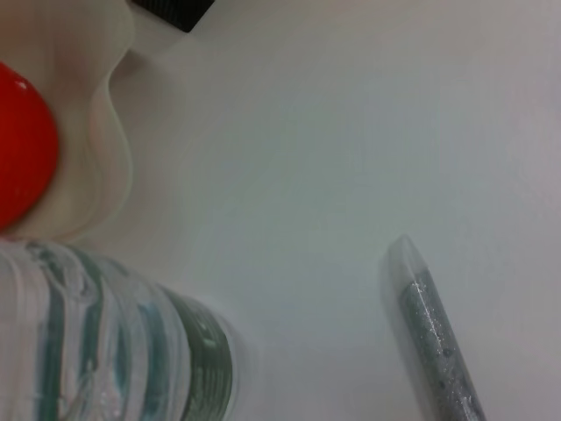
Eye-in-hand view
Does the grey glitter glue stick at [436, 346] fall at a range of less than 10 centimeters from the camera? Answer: no
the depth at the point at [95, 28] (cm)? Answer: ~22.5 centimeters
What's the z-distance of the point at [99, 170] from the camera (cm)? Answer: ~22.6 centimeters
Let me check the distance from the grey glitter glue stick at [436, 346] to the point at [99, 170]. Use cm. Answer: ~15.4 centimeters
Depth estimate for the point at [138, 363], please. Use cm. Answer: ~11.2 centimeters
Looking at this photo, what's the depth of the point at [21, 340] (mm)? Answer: ~90 millimeters
